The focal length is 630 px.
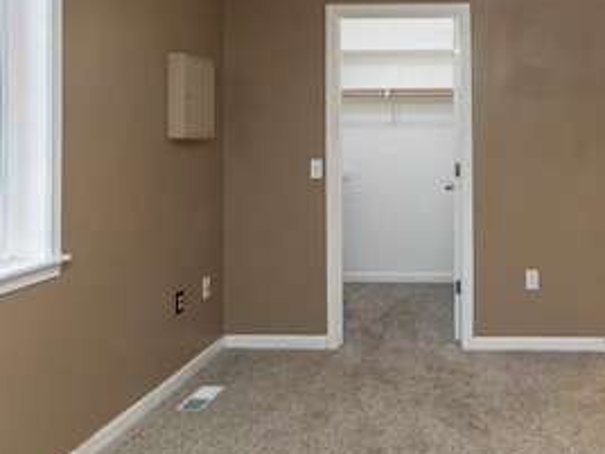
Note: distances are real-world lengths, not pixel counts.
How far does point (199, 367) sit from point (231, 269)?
0.59 meters

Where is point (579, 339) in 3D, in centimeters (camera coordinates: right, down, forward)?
(163, 68, 359)

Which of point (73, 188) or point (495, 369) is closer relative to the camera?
point (73, 188)

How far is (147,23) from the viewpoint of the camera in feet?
10.3

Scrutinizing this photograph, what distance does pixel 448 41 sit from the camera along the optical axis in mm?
5108

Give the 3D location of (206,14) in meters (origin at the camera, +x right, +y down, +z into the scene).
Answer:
(-0.52, -1.21, 3.70)

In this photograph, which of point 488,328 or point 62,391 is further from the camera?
point 488,328

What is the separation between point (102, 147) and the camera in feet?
9.49

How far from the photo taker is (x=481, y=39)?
11.6 feet

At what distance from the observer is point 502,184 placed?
142 inches

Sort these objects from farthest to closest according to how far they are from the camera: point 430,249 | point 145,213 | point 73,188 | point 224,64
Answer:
point 430,249
point 224,64
point 145,213
point 73,188

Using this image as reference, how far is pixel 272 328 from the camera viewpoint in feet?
13.5

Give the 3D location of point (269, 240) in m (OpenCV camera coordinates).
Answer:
(-0.16, 0.07, 4.06)

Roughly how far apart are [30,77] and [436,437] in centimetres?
212

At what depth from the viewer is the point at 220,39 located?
3.90 m

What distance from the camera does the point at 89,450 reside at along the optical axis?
295cm

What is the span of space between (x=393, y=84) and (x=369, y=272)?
1.66 m

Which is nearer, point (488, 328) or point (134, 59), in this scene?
point (134, 59)

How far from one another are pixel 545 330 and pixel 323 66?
2.07 m

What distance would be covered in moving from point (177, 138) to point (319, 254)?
3.61 ft

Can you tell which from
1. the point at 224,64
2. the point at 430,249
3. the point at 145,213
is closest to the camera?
the point at 145,213

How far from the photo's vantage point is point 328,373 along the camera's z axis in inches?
143

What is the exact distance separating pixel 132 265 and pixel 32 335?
2.07 ft
